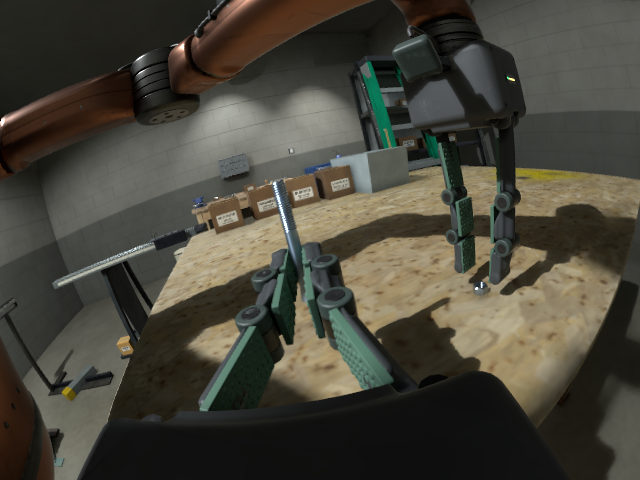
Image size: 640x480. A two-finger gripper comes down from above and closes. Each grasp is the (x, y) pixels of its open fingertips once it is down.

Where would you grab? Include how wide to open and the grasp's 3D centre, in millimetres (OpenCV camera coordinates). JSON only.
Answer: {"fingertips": [[462, 290], [497, 291]], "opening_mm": 38, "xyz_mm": [162, 52, 231]}

